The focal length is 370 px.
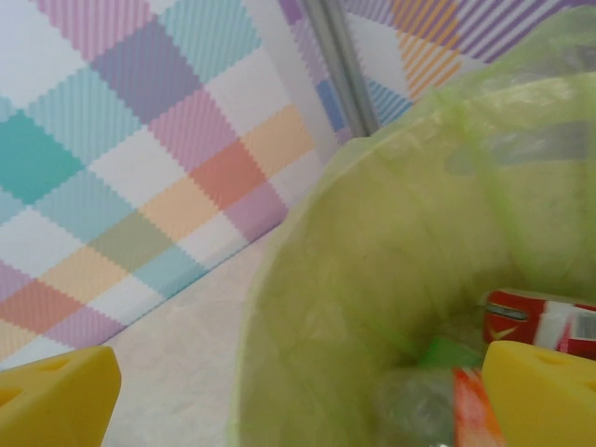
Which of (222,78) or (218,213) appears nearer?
(222,78)

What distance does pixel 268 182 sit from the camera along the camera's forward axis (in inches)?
22.61

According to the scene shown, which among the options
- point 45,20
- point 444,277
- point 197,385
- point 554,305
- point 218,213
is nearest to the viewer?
point 554,305

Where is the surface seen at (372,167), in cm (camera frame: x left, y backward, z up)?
(-4.4, -20.3, 3.2)

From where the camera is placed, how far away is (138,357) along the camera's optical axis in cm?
57.1

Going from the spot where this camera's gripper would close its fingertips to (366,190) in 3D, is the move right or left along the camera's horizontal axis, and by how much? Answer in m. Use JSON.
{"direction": "right", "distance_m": 0.040}

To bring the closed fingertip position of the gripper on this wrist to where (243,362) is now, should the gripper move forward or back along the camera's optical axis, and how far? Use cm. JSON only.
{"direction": "forward", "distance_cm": 6.0}

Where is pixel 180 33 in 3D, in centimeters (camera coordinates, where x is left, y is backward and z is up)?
(12.5, -40.1, 21.2)

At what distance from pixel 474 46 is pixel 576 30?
129 millimetres

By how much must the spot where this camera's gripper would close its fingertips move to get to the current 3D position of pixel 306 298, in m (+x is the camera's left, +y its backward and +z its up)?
(-0.006, -0.109, -0.005)

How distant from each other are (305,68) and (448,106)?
336mm

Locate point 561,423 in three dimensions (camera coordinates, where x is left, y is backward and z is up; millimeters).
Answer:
(-50, -68, -37)

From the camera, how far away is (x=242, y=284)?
0.573 metres

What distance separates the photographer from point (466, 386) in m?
0.190

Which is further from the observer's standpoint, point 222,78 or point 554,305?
point 222,78

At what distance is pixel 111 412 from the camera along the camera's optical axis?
3.59 inches

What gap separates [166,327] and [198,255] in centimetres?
12.5

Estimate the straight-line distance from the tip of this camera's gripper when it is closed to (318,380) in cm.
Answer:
12.2

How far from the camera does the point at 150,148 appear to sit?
0.466 m

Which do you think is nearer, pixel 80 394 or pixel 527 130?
pixel 80 394

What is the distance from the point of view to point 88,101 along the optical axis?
405 millimetres

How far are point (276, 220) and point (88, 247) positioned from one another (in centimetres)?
28.7

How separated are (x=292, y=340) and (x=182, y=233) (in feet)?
1.371

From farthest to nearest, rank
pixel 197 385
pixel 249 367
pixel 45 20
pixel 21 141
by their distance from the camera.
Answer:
pixel 197 385, pixel 21 141, pixel 45 20, pixel 249 367

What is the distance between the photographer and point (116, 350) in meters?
0.596

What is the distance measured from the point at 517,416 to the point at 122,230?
531 mm

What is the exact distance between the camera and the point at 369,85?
488mm
